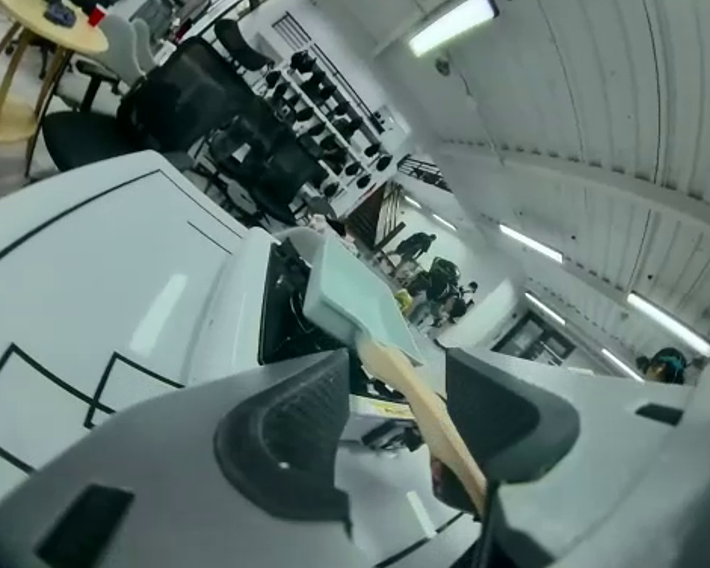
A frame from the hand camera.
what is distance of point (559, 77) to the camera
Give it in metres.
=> Estimated at 0.849 m.
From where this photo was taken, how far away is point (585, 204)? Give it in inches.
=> Somewhere near 63.4 in.
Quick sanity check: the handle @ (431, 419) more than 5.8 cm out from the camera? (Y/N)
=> Y.
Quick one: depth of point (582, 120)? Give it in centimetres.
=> The depth is 97.0 cm.
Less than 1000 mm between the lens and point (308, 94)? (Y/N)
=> N.
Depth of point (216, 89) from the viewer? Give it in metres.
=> It's about 0.757 m away.
